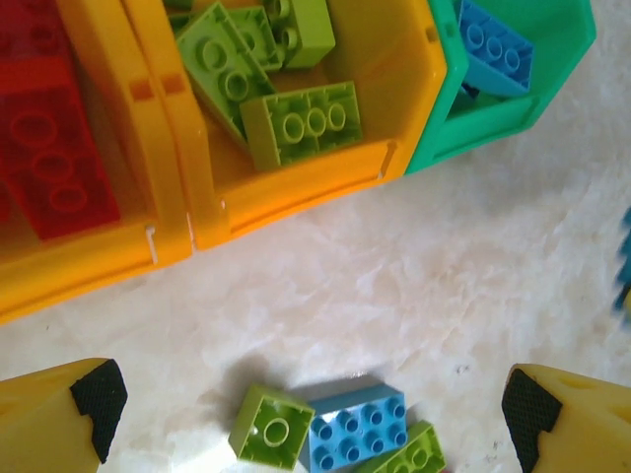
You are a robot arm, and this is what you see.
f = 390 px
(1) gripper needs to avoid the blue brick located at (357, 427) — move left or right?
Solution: left
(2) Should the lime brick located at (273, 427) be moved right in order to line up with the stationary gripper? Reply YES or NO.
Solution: YES
